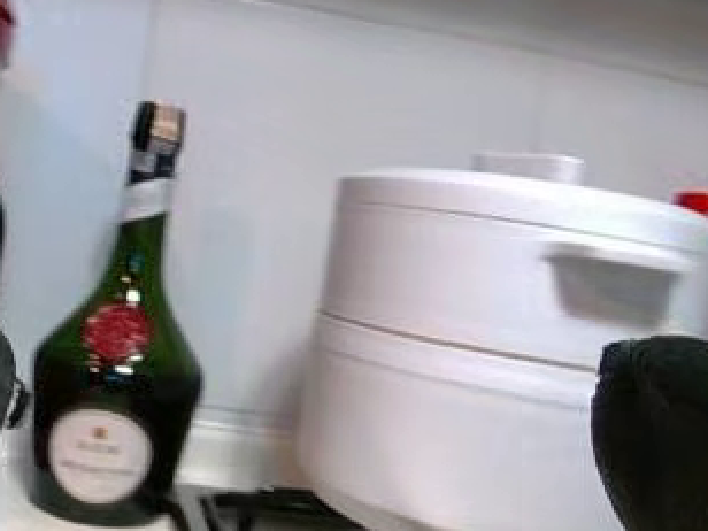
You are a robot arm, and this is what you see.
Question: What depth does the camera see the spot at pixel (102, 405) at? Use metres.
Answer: 0.496m

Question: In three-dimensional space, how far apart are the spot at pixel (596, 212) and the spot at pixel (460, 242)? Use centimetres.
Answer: 5.8cm

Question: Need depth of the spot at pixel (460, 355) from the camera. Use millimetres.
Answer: 418mm

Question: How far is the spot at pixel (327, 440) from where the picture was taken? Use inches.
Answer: 18.0in

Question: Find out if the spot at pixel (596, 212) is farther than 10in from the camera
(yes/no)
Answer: yes

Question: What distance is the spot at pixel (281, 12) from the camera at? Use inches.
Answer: 24.9in

